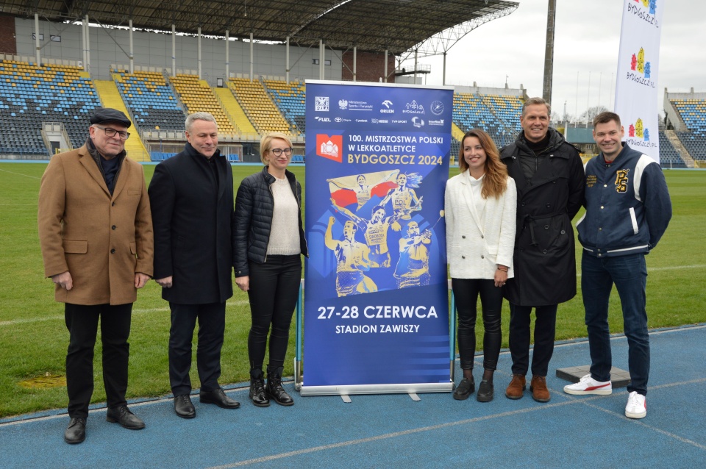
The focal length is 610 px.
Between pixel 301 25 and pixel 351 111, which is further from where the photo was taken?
pixel 301 25

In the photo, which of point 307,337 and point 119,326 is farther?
point 307,337

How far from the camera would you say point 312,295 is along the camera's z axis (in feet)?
13.6

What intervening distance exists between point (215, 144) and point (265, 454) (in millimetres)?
1822

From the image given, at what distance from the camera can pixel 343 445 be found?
329 cm

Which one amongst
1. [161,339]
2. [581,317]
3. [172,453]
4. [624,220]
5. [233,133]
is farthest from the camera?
[233,133]

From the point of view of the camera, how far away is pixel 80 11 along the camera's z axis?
3466 centimetres

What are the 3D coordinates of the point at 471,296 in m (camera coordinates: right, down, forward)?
(0.79, 0.42, 4.05)

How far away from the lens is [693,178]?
3253 cm

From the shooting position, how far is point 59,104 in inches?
1334

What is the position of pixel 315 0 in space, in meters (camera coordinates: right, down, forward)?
(-2.08, -13.15, 34.06)

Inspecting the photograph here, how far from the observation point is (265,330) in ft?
12.9

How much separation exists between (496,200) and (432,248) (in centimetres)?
58

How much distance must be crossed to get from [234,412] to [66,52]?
130ft

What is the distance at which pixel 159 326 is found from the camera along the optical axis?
566 cm

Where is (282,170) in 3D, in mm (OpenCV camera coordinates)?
(-448, -410, 3869)

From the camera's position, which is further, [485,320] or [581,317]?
[581,317]

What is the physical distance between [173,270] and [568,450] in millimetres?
2460

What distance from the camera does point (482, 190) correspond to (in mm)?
3914

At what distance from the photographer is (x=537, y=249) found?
392 centimetres

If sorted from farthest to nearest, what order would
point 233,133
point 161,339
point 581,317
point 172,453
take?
point 233,133 → point 581,317 → point 161,339 → point 172,453

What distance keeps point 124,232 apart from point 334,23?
38.4m

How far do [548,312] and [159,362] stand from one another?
9.45ft
